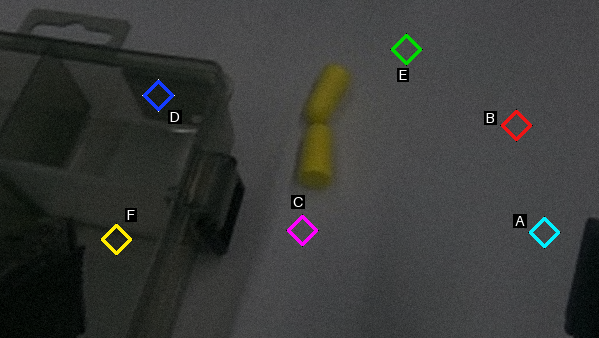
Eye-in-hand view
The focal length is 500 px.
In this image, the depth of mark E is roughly 224 mm.
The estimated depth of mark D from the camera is 188 mm.
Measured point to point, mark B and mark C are 96 mm apart.
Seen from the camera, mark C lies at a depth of 184 mm.
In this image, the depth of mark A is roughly 182 mm.
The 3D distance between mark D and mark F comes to 55 mm.
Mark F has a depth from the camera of 180 mm.
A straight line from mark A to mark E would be 95 mm long.
